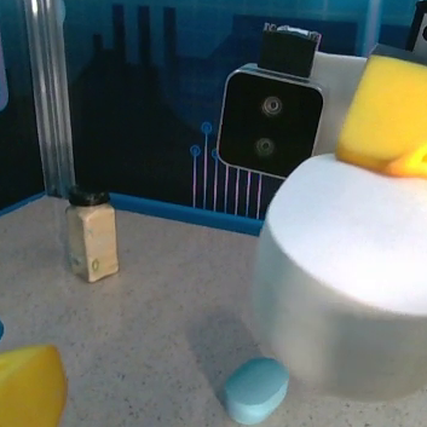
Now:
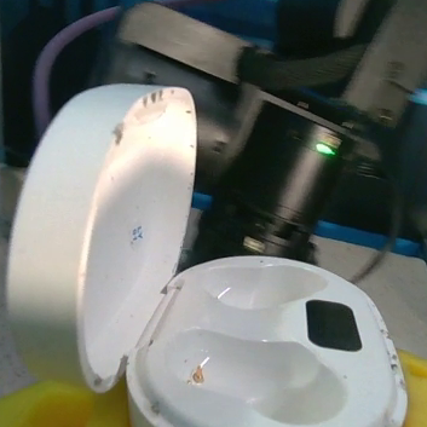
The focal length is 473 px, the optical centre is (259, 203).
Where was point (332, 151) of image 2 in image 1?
moved
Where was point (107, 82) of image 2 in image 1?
moved
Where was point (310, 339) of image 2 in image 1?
moved
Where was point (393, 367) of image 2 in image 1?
moved
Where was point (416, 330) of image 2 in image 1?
out of view
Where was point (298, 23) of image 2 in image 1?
moved
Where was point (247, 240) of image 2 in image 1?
hidden
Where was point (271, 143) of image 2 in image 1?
hidden
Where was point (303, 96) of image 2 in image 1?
hidden
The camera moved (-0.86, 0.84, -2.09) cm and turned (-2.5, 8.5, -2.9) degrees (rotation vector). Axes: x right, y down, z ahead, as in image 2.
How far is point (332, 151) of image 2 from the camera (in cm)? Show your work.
Match in image 1: it moved, so can't triangulate
Estimated depth ≈ 21.4 cm
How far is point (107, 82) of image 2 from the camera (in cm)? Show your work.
Match in image 1: it moved, so can't triangulate
Estimated depth ≈ 17.0 cm
